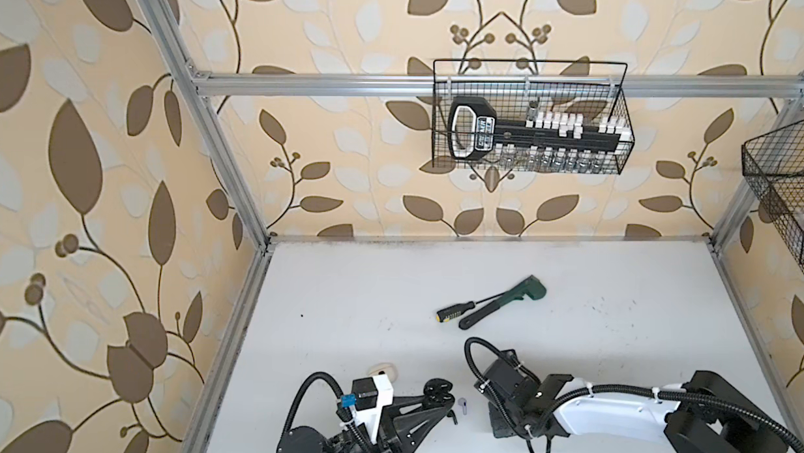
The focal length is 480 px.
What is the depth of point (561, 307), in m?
1.088
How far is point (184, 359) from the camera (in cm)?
95.1
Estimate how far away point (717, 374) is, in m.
0.515
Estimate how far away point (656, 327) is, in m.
1.056
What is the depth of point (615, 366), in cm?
100.1
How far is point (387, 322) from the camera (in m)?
1.068
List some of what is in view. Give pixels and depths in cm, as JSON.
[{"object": "green pipe wrench", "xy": [532, 288], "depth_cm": 110.9}, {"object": "black yellow screwdriver", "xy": [446, 313], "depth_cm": 105.2}]
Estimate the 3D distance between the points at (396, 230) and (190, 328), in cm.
52.3
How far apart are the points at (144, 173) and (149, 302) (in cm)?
22.3
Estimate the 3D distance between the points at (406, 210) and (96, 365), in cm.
70.1
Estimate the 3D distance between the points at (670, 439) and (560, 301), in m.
0.640
